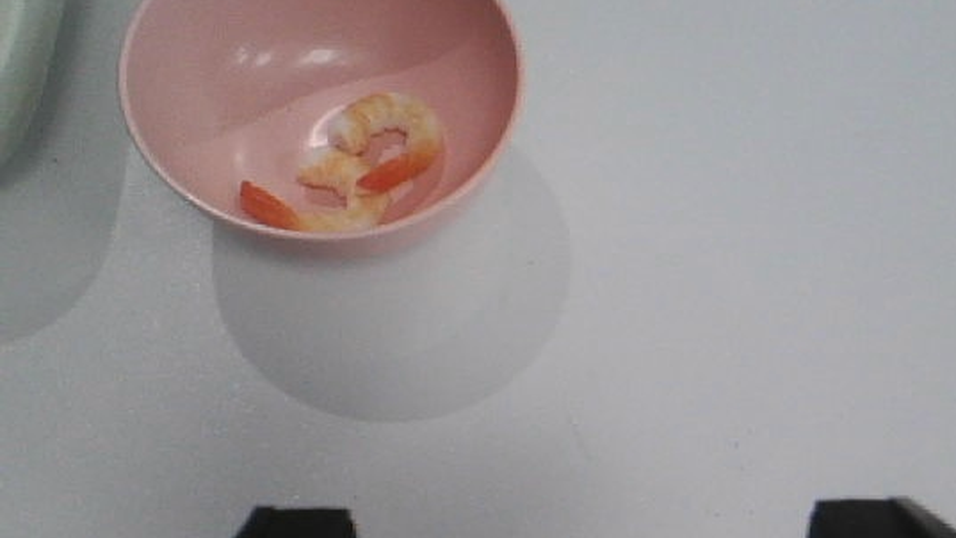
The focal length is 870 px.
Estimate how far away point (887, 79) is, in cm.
40.6
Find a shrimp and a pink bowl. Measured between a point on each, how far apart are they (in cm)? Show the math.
Shrimp: at (388, 111), depth ≈ 35.0 cm
Pink bowl: at (287, 22), depth ≈ 34.2 cm
Difference across the image ≈ 4.9 cm
Depth difference = 35.0 − 34.2 = 0.8 cm
Straight-line distance = √(difference across the image² + depth difference²) = √(4.9² + 0.8²) = 5.0 cm
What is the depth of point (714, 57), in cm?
39.9
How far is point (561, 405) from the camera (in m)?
0.328
